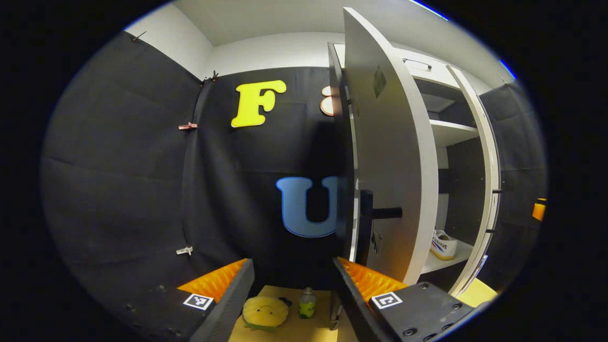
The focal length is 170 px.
Compared with the spot at (388,294), is the spot at (303,274) farther from the camera? Write 1 for yes and 0 for no.
1
Which is at a greater distance from the camera, the spot at (158,161) or the green bottle located at (307,304)?
The spot at (158,161)
Based on this photo, what's the distance between the spot at (303,274) and the green bottle located at (307,304)? No need to be exact.
288 mm
Camera-to-spot at (275,163) range? No need to be exact.
792 mm
Find the distance between the spot at (388,294) and the spot at (158,161). No need to be exact.
852 mm
Say the depth of the spot at (202,166). No need to be exact.
763 mm
Tell me the distance between the spot at (300,175) and the spot at (269,129). No need to be exact.
302 mm
Looking at this photo, what's the depth of the spot at (300,175)? No need to be exact.
781 mm
